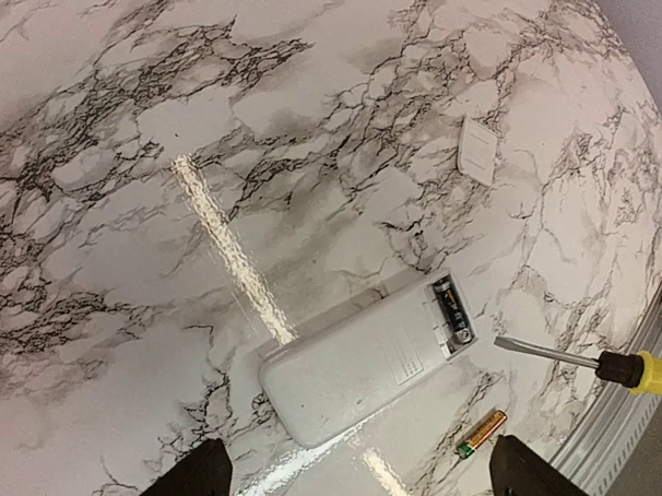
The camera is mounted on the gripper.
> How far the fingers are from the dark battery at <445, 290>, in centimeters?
About 14.4 centimeters.
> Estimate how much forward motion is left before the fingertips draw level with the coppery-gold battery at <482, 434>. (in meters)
About 0.103 meters.
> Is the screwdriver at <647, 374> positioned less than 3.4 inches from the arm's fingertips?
No.
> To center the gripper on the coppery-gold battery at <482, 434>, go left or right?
Right.
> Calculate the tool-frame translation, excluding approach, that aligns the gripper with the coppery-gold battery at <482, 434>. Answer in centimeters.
Right: 8.7 centimeters; down: 11.4 centimeters.
